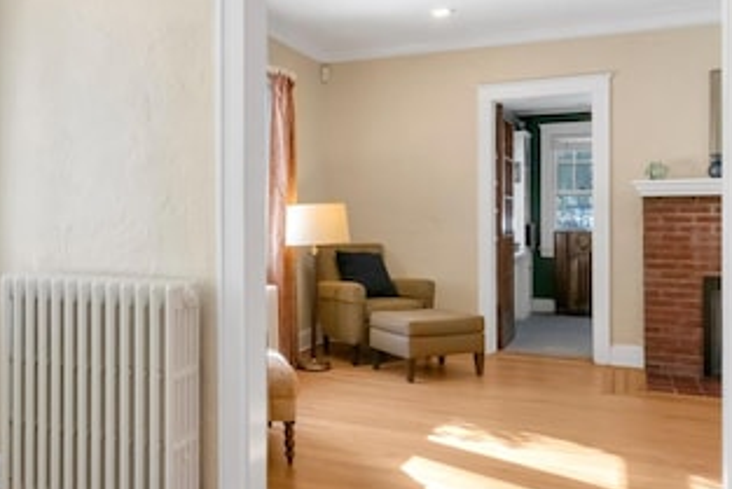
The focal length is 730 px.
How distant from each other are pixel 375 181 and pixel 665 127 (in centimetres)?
231

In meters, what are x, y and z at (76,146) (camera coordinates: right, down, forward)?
(-1.19, -0.40, 2.84)

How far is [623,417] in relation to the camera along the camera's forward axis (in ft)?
15.5

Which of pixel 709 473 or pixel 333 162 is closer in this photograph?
pixel 709 473

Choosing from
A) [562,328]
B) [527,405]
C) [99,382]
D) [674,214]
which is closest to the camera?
[99,382]

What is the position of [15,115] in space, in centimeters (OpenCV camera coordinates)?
(-152, -56, 294)

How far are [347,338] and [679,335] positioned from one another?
242cm

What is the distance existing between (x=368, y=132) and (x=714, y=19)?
9.01 ft

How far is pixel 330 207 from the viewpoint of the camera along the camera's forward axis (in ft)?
18.8

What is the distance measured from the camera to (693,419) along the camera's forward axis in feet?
15.6

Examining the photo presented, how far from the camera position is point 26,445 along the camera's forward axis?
272 centimetres

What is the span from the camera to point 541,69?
621 cm

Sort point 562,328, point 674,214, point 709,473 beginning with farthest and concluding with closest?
point 562,328, point 674,214, point 709,473

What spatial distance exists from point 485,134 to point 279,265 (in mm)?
2113

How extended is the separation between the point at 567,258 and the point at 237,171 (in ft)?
24.6

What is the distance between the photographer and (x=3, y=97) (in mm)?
2958

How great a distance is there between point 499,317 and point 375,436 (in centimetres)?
276

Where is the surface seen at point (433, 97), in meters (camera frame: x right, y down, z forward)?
(0.56, -1.29, 6.51)

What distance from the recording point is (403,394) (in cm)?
509

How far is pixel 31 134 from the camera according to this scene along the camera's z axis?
2.91 metres

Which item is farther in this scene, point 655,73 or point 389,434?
point 655,73

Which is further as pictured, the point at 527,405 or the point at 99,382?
the point at 527,405

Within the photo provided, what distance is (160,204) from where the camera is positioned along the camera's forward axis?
273 centimetres
